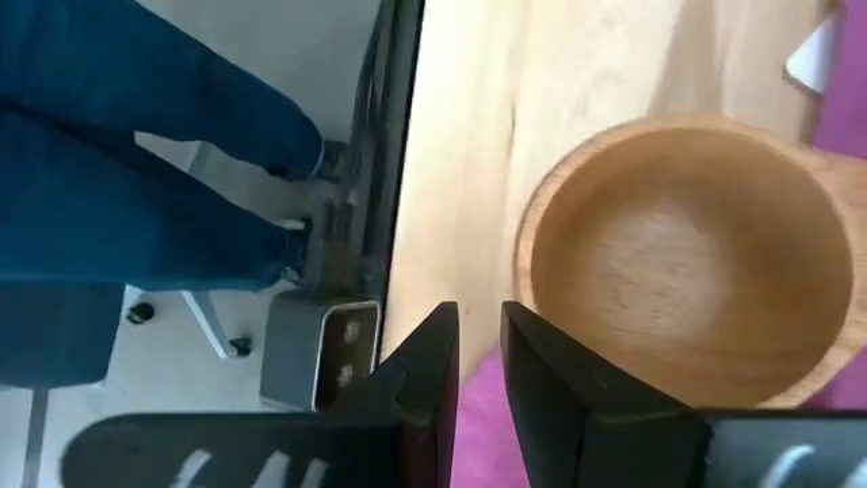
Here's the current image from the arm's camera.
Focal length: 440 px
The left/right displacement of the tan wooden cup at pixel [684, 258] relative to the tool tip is 8.6 centimeters right.
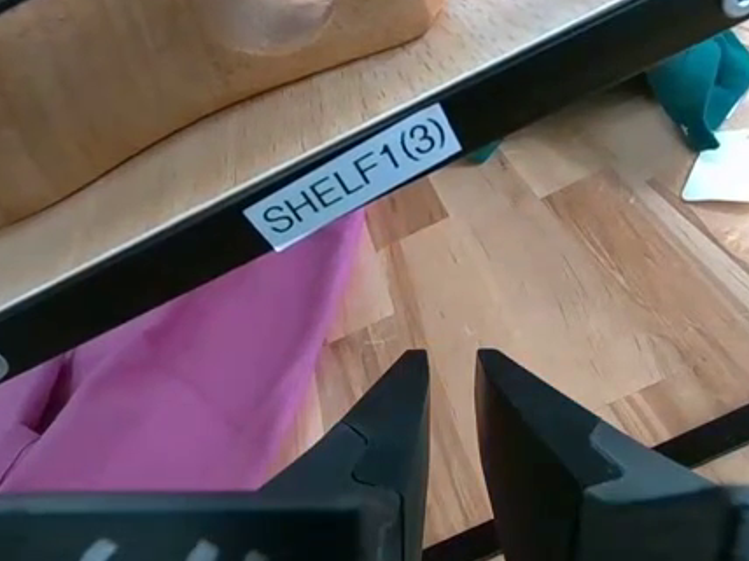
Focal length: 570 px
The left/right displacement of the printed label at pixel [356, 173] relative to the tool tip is 1.7 centimeters left.
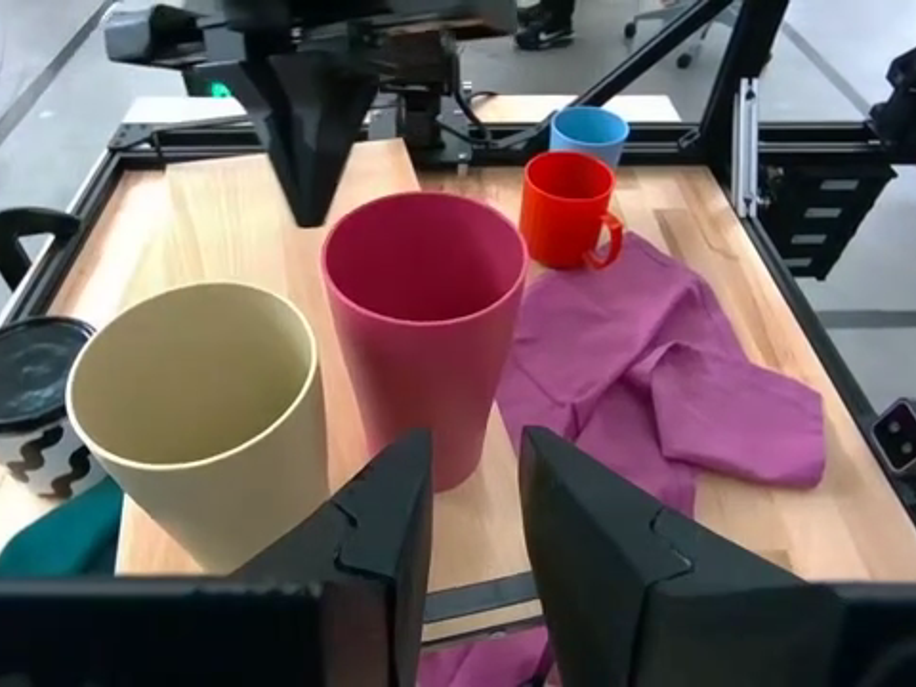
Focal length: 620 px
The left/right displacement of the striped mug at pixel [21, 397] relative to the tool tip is 27.9 centimeters left.
